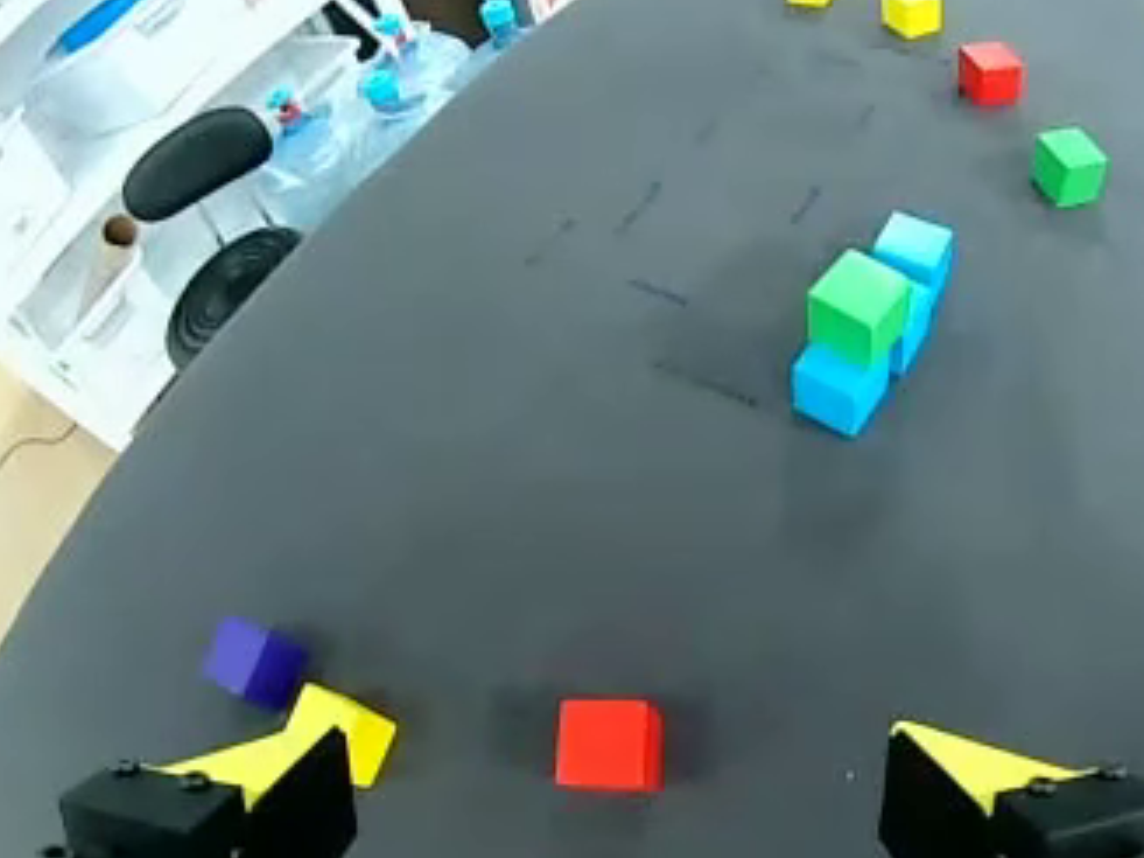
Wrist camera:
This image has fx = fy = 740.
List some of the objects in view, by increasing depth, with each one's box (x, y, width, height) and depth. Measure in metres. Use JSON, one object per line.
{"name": "red cube", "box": [556, 700, 105, 91], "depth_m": 0.231}
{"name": "green cube", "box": [808, 249, 105, 119], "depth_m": 0.255}
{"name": "yellow cube", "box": [283, 683, 112, 105], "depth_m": 0.267}
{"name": "purple cube", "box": [203, 616, 105, 95], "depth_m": 0.276}
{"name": "blue cube", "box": [791, 343, 101, 95], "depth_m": 0.281}
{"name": "blue cube", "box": [871, 214, 84, 80], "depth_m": 0.297}
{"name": "green cube", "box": [1032, 126, 77, 84], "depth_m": 0.304}
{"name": "red cube", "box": [959, 42, 66, 67], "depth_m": 0.357}
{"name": "black stool", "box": [122, 105, 179, 266], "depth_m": 0.991}

